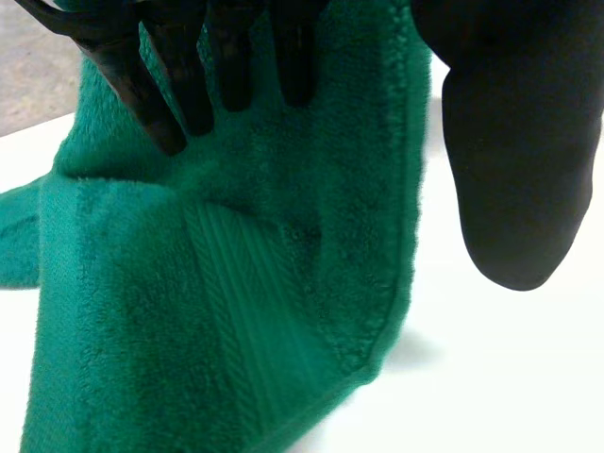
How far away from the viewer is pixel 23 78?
1.666 ft

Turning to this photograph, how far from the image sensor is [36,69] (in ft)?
1.684

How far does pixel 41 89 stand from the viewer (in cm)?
52.5

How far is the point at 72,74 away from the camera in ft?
1.777

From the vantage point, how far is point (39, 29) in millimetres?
500

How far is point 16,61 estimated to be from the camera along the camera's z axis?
0.497 metres
